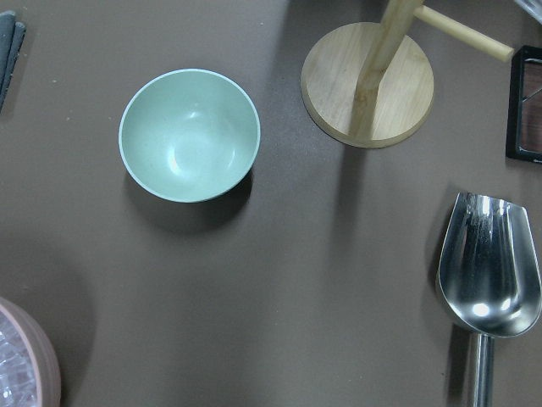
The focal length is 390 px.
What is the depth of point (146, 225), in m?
0.41
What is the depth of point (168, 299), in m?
0.39
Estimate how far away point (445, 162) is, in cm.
42.7
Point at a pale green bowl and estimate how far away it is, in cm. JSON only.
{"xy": [189, 134], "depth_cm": 42.1}
